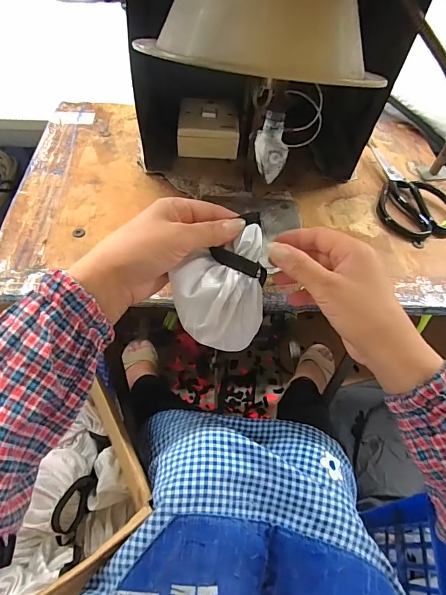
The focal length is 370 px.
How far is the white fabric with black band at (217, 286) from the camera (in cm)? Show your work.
Edge pixels: (246, 221), (246, 348)
Physical size ~ 11.0 cm
Size in the image = 348 - 221 = 127 px
Distance = focal length * physical size / size in the image = 370 * 11.0 / 127 = 32.0 cm
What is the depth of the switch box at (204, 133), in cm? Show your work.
Edge pixels: (177, 130), (239, 130)
Physical size ~ 9.1 cm
Size in the image = 239 - 177 = 62 px
Distance = focal length * physical size / size in the image = 370 * 9.1 / 62 = 54.3 cm
